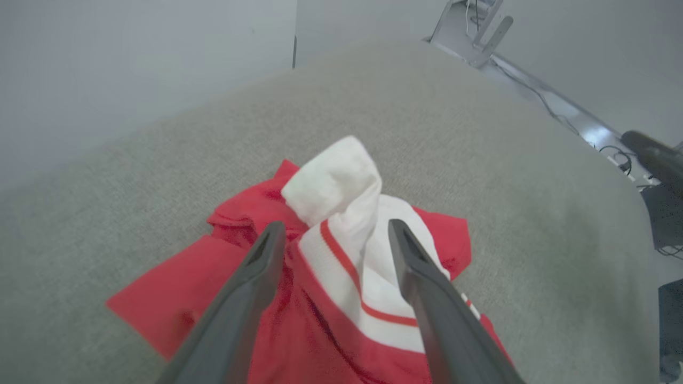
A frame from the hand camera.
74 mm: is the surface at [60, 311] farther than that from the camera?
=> yep
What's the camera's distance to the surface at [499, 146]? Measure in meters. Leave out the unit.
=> 0.302
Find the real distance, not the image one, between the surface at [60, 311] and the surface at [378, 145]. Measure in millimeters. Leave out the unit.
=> 250
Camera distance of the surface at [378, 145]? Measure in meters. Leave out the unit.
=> 0.257
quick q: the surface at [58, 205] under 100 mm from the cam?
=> nope
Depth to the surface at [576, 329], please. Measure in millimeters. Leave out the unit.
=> 197
